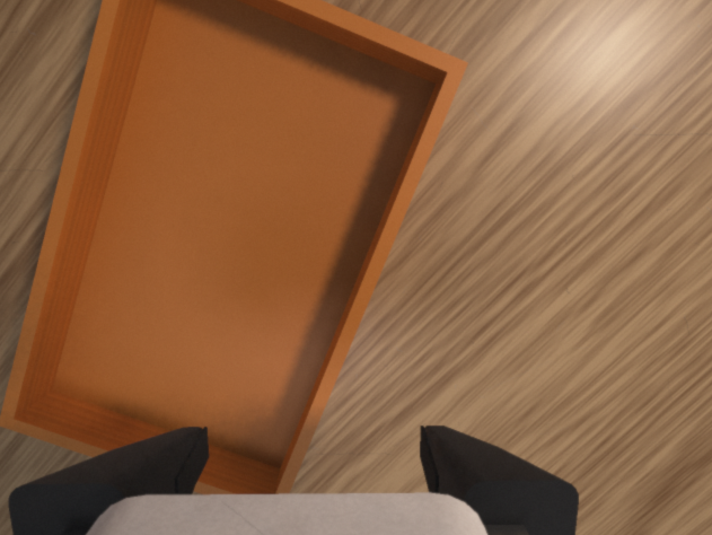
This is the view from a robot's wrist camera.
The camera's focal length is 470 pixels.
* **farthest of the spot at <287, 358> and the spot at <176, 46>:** The spot at <287, 358>.
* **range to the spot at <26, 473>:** 21.6cm.
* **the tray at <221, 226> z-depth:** 18.7cm.
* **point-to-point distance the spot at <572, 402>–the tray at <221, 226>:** 17.0cm.
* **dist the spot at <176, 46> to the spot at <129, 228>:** 7.2cm.
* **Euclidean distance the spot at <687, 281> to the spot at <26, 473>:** 30.6cm.
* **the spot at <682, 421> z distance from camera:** 20.9cm.
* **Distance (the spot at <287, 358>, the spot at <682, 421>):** 17.8cm.
